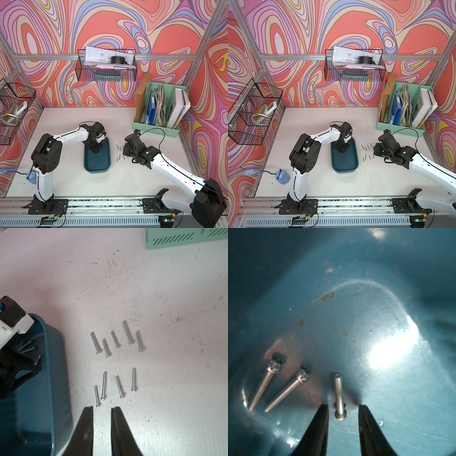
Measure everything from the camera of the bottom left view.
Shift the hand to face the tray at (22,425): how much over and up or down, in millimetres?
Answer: 182 millimetres to the left and 188 millimetres down.
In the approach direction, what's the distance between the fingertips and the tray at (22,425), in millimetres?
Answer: Approximately 108 millimetres.
